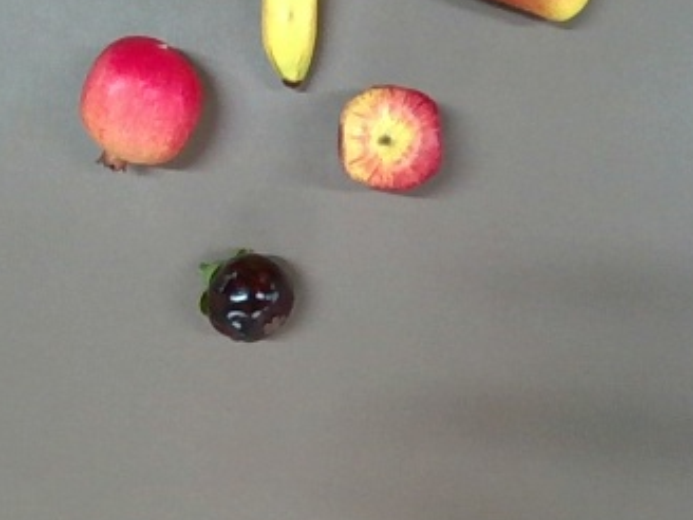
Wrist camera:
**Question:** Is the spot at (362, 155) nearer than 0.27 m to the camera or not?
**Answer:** No

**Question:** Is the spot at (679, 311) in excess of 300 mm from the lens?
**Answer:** Yes

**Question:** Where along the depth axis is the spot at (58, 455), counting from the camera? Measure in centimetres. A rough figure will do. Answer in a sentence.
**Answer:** Seen from the camera, the spot at (58, 455) lies at a depth of 62 cm.

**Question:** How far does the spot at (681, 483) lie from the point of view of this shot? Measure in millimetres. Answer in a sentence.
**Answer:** The spot at (681, 483) lies at roughly 599 mm from the camera.

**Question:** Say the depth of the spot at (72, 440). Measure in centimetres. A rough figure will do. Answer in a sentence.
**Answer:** The spot at (72, 440) has a depth from the camera of 62 cm.

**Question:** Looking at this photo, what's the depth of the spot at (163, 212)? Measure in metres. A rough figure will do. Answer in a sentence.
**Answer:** The distance between the lens and the spot at (163, 212) is 0.59 m.

